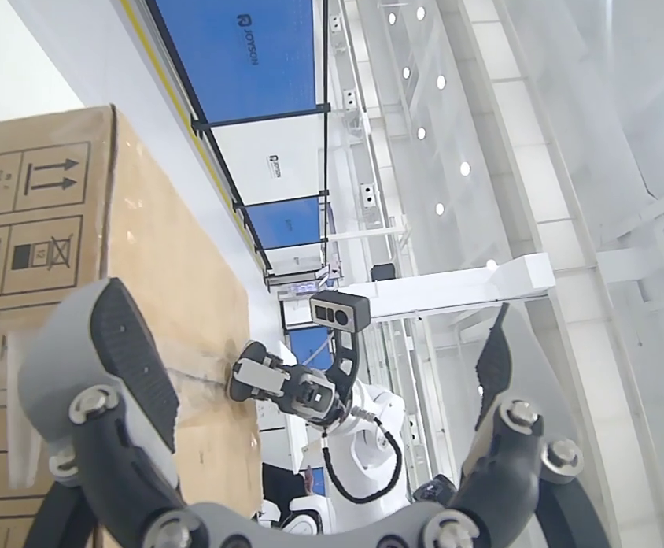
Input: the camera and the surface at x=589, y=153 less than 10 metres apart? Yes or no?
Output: yes
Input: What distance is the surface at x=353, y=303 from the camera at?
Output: Looks like 0.405 metres.
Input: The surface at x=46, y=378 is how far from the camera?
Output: Roughly 0.074 metres from the viewpoint.
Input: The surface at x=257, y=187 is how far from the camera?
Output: Somewhere near 4.061 metres.
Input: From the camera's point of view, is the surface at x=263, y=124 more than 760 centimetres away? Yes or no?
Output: no
